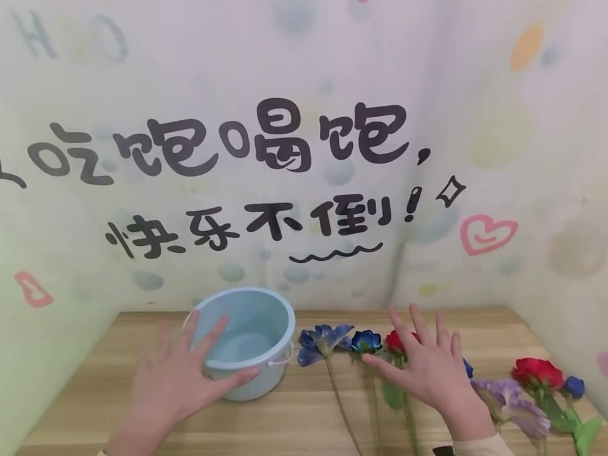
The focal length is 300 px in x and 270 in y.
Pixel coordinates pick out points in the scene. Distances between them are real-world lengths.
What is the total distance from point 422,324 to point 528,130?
0.434 meters

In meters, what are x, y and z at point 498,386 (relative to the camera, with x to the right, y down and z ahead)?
(0.355, 0.319, 0.534)

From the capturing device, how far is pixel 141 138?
0.489 m

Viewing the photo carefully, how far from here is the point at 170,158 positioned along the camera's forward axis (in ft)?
1.676

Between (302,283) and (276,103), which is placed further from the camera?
(302,283)

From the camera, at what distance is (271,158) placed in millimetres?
525

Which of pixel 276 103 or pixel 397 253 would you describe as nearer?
pixel 276 103

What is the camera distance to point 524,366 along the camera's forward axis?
0.577 metres

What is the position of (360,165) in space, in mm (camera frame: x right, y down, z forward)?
(99, -121, 524)

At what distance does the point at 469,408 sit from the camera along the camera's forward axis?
1.131 ft

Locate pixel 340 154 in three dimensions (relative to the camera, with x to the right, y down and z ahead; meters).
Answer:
(0.063, -0.139, 0.513)

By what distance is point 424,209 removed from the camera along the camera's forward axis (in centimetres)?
59.8

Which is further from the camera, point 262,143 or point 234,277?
point 234,277

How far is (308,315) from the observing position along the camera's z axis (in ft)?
2.547

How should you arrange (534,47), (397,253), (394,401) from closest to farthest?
(534,47)
(394,401)
(397,253)

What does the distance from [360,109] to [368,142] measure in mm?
58

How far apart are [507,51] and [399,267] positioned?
0.481m

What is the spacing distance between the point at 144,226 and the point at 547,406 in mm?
838

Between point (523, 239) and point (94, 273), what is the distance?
938 millimetres

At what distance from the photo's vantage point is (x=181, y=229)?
599 millimetres

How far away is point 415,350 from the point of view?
0.434 meters

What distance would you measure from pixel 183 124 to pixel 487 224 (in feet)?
2.077

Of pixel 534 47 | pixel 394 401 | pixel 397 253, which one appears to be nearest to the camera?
pixel 534 47
